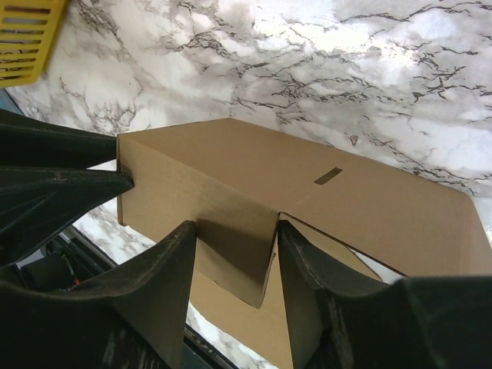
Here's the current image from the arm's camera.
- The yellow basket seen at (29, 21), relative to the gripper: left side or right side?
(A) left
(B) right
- (A)
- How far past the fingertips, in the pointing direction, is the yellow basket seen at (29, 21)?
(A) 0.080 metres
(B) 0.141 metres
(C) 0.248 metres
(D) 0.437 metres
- (C)
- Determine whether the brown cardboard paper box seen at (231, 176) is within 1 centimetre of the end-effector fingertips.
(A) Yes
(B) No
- (B)
